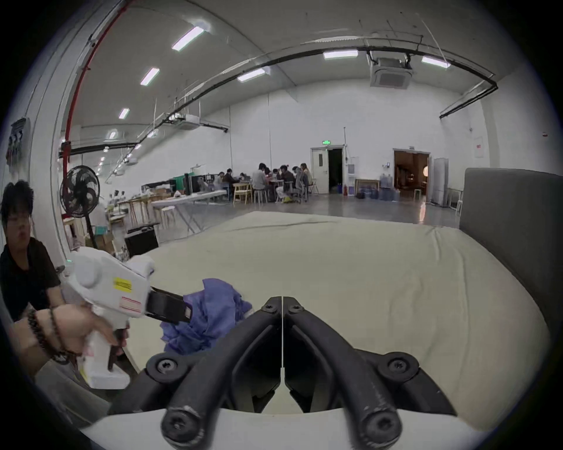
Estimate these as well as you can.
the spot at pixel (306, 207) distance to camera ... 4.41 meters.
the spot at pixel (396, 158) z-depth ... 5.57 meters.
the spot at pixel (315, 105) camera range ... 5.89 meters.
